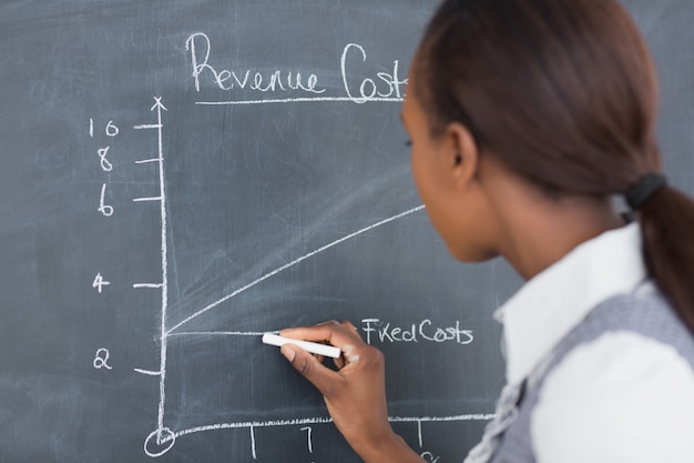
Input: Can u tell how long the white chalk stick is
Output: About 8.1 cm.
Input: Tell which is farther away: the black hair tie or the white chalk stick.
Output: I'd go with the white chalk stick.
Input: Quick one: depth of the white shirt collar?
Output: About 91.4 cm.
